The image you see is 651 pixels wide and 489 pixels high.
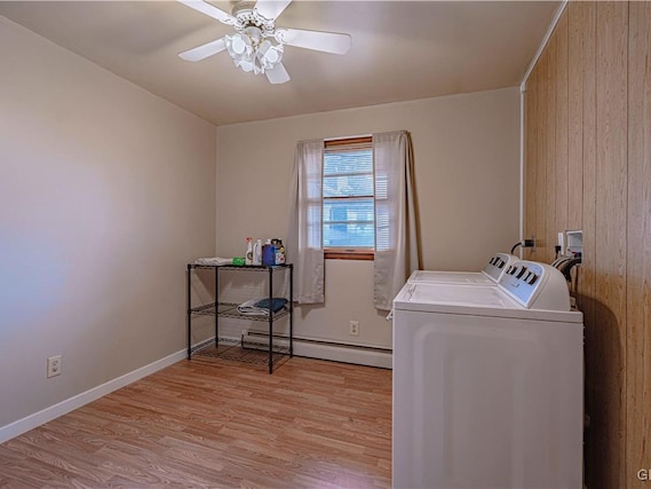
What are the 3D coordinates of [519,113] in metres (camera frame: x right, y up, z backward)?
(1.46, 0.98, -2.46)

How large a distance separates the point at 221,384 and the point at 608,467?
2158 millimetres

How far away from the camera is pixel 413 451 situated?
124cm

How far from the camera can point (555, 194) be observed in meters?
1.72

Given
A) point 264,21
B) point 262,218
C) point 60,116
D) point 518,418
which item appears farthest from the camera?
point 262,218

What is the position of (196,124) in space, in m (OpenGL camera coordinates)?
(-1.24, 1.15, -2.98)

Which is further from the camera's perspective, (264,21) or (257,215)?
(257,215)

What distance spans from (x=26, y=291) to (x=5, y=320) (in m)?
0.17

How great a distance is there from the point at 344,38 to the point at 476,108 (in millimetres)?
1528

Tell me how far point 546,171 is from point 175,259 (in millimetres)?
2791

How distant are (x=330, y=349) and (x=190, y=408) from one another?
4.14ft

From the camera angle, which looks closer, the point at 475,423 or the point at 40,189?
the point at 475,423

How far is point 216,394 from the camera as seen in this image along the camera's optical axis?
219 centimetres

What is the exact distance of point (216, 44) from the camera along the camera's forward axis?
160cm

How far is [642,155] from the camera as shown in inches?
39.1

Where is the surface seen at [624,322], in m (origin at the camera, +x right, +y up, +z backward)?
(0.99, -0.26, -1.10)

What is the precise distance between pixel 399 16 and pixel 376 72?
0.57 meters

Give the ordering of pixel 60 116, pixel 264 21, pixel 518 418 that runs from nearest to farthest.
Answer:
1. pixel 518 418
2. pixel 264 21
3. pixel 60 116

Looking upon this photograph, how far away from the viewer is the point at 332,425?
1.86 meters

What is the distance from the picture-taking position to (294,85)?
2.38m

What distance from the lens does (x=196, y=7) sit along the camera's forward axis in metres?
1.34

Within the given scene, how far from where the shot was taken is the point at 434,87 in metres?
2.47
